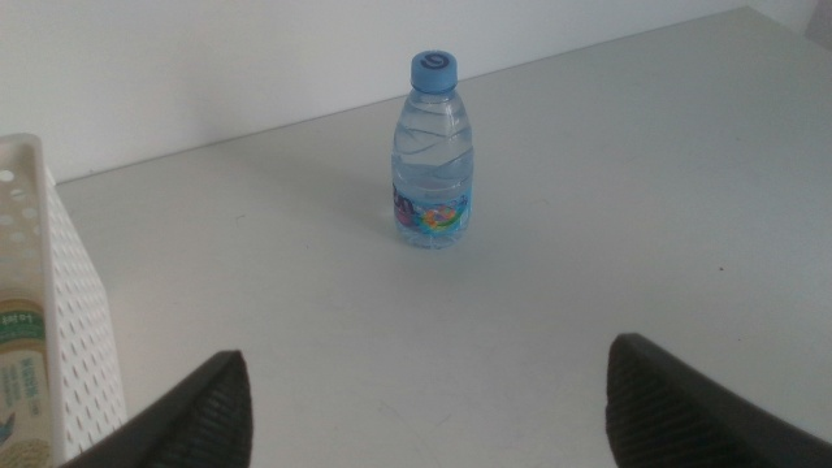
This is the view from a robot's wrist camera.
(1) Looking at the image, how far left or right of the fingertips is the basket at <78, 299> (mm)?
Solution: left by 207 millimeters
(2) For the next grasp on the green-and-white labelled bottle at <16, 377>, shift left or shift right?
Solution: left
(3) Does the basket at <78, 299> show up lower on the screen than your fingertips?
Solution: no
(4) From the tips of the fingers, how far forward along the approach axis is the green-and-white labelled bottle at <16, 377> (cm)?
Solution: 19.6 centimeters
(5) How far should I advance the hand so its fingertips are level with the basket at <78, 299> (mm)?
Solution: 219 millimeters
